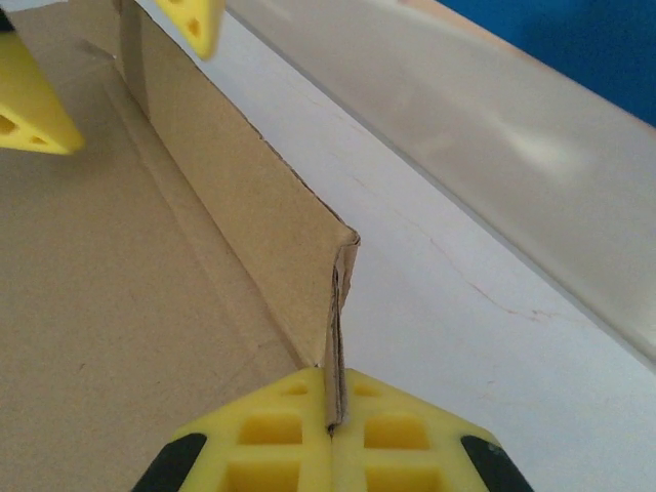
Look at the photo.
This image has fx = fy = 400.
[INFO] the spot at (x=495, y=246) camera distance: 35.2 cm
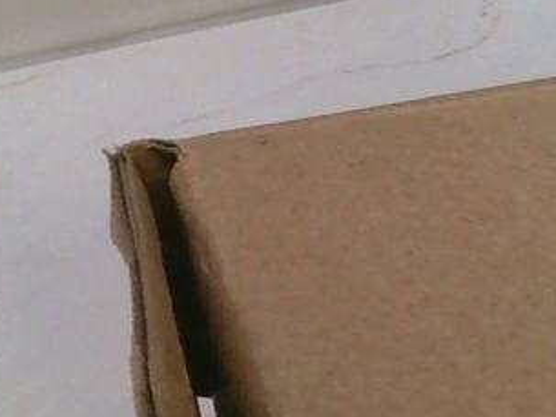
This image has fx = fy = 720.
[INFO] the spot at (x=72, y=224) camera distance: 28.5 cm
